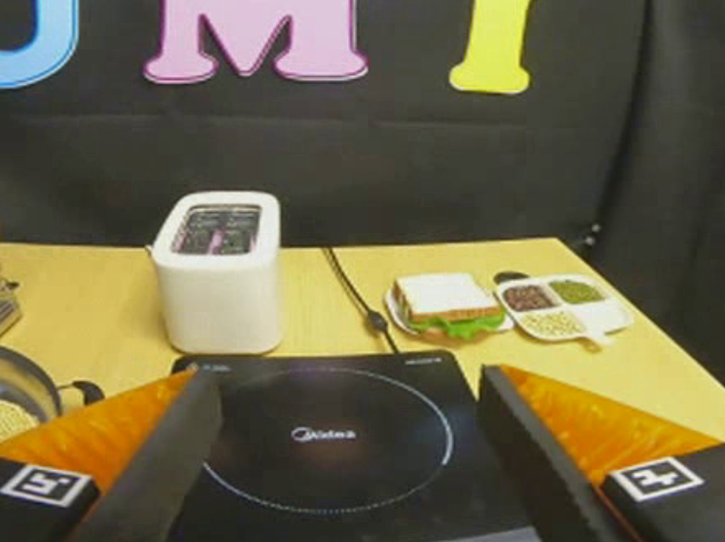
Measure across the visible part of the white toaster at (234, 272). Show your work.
Actual size ≈ 12.0 cm
Edge pixels: (157, 274), (282, 271)
Size in the image = √((282 − 157)² + (274 − 271)²) = 125 px
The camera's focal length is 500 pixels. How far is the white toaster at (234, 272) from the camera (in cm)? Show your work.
Depth = focal length × actual size / size in the image = 500 × 12.0 / 125 = 48.0 cm
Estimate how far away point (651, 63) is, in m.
0.80
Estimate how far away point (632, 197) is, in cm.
91.6
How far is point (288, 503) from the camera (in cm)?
28.2
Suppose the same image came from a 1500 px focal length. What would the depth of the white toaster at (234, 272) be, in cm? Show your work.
Depth = focal length × actual size / size in the image = 1500 × 12.0 / 125 = 144.0 cm
